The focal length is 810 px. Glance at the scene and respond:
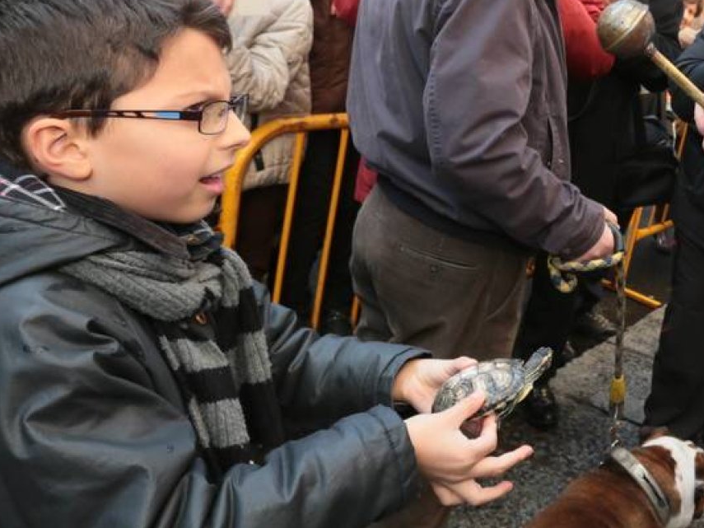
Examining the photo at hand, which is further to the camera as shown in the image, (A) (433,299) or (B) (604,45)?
(A) (433,299)

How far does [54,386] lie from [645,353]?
12.9 feet

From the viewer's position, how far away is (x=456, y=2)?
2050mm

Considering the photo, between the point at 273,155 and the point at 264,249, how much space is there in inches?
21.0

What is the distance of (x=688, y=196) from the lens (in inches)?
123

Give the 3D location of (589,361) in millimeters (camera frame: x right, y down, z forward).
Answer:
(1266, 517, 4264)

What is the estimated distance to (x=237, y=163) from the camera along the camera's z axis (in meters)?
2.90

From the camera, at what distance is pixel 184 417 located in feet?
4.13

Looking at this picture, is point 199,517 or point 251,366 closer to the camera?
point 199,517

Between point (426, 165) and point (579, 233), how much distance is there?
48cm

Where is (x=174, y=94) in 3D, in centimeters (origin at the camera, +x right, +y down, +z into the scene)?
(-28, -27, 128)

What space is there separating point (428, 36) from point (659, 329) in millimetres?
3269

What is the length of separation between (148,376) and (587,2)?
7.62 ft

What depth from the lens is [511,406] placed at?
1.44 metres

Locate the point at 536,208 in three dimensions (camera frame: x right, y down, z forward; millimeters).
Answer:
(513, -153, 2233)

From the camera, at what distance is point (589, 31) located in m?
2.78

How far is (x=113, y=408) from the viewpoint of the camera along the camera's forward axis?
3.81 ft

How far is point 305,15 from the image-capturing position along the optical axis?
353 cm

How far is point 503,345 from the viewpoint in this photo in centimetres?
277

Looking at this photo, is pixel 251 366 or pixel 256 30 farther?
pixel 256 30

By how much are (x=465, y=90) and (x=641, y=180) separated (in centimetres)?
180

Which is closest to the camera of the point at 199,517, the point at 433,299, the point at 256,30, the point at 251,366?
the point at 199,517

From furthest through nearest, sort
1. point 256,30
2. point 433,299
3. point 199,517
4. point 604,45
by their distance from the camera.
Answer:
point 256,30, point 433,299, point 604,45, point 199,517
